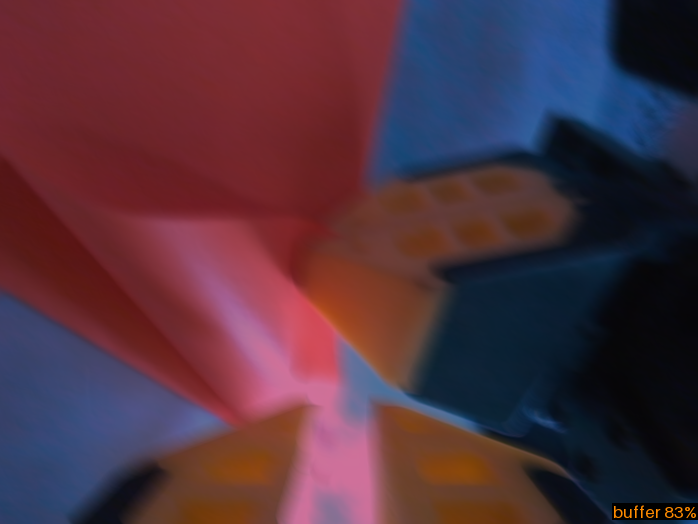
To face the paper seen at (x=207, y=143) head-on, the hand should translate 3 centimeters to the left and 6 centimeters up.
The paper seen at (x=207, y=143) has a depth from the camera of 8 centimeters.
